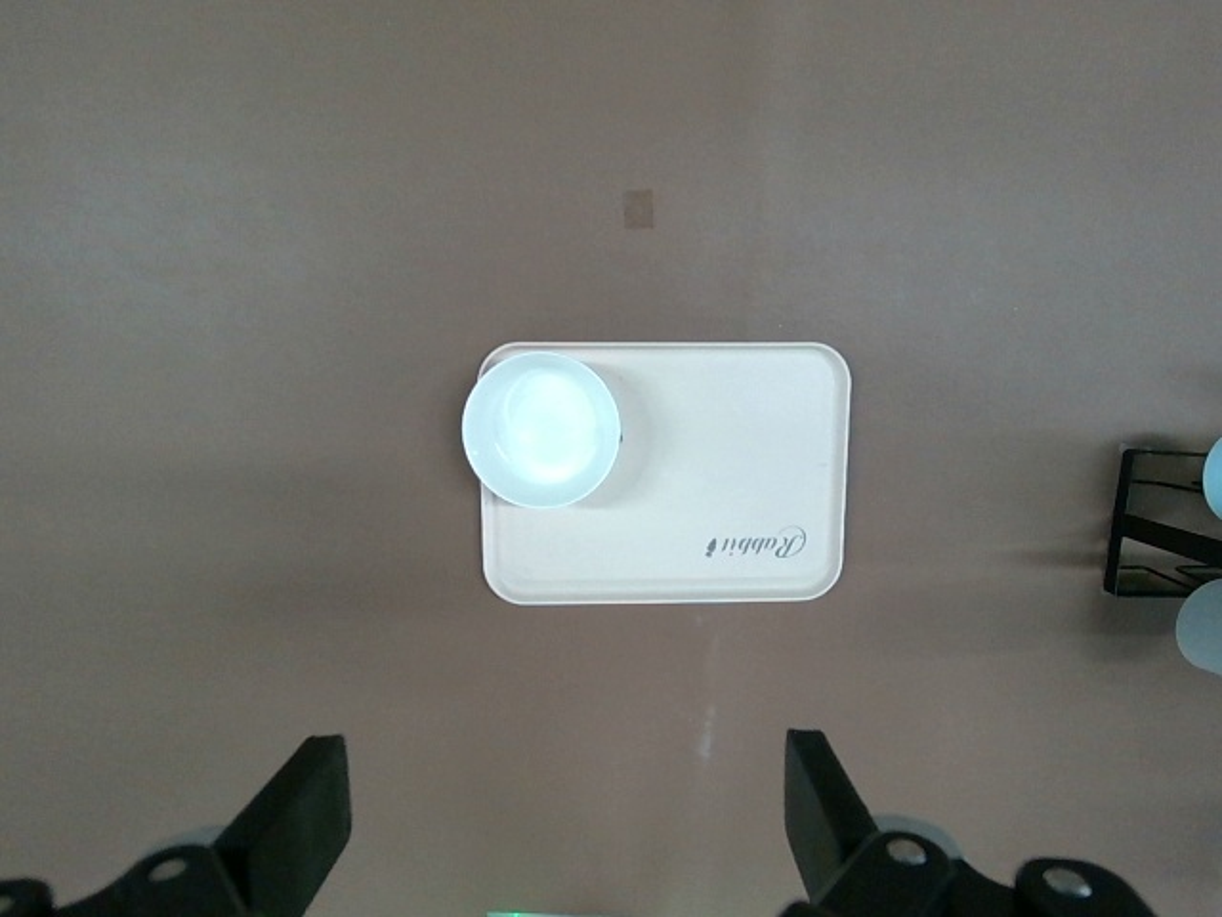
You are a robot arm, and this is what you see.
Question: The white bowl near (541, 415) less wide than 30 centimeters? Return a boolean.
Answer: True

